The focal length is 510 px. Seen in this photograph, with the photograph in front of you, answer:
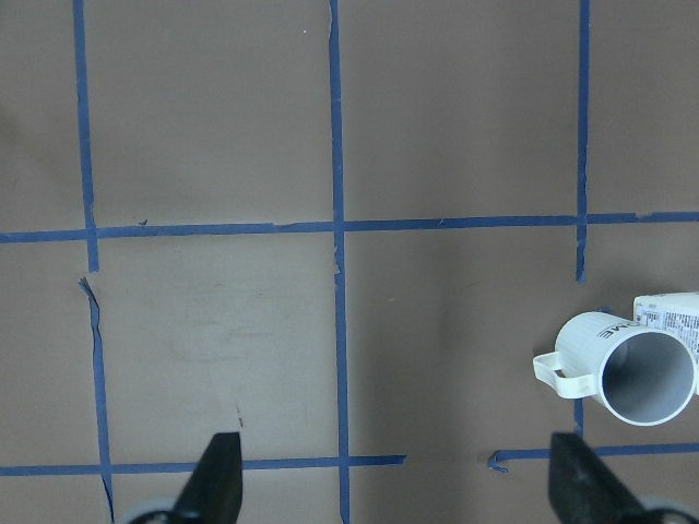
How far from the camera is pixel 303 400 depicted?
507 millimetres

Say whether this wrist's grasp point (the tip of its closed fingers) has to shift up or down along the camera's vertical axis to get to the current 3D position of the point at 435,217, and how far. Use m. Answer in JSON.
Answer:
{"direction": "up", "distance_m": 0.103}

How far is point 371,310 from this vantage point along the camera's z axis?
19.75 inches

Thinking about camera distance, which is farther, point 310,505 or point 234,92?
point 310,505

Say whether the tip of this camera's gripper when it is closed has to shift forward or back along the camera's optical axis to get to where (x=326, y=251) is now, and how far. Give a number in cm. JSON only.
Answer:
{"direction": "forward", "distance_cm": 33.6}

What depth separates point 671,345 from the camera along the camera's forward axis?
1.442 feet

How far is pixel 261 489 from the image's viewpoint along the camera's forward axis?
0.514 metres

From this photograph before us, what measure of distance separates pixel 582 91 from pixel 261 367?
1.358 ft

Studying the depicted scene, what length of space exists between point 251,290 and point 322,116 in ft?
0.600

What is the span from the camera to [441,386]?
50.9 cm

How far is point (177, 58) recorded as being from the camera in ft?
1.571

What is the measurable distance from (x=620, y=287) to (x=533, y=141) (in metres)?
0.171

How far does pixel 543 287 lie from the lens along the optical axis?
1.655 ft

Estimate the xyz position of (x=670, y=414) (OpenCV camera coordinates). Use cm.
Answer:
(26.8, 12.7, 42.5)

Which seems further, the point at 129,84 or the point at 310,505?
the point at 310,505

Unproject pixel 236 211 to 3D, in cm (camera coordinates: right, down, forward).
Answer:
(-11.2, -5.1, 49.1)

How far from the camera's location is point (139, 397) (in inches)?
19.81

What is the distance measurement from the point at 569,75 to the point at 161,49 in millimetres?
391

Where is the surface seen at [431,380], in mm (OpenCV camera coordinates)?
(80, 117, 509)

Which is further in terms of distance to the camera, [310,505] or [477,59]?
[310,505]

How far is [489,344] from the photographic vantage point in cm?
50.7

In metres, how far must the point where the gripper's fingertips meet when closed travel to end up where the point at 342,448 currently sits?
0.375

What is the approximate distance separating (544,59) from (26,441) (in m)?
0.633

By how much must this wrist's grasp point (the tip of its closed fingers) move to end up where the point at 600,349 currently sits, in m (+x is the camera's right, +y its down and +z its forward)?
(0.199, 0.016, 0.271)

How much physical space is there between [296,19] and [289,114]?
88mm
